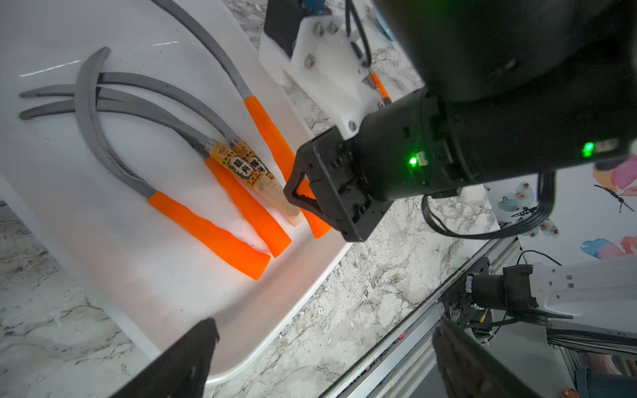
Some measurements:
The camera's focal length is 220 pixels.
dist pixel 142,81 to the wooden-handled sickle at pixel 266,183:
0.19 m.
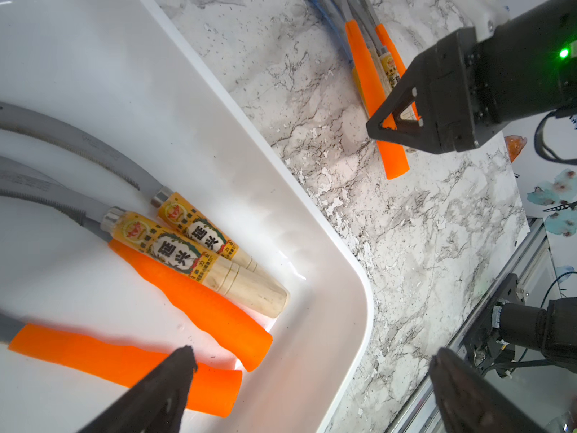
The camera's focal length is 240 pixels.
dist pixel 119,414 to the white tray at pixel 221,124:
0.15 m.
